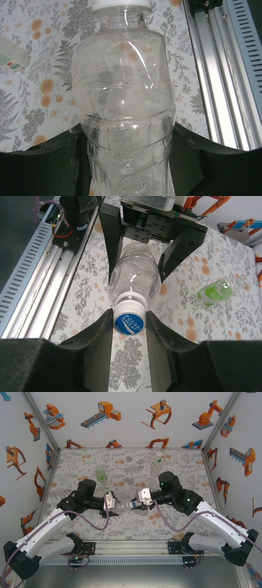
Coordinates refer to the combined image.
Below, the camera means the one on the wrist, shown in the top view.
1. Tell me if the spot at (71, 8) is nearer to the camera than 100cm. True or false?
true
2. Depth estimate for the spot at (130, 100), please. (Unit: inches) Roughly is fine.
3in.
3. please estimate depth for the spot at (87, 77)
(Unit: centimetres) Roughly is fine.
8cm or so.
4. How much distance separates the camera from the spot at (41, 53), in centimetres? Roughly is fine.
I'd estimate 45cm.
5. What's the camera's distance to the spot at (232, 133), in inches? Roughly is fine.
Approximately 12in.
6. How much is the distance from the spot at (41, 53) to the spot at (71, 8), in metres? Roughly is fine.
I'd say 0.16m.
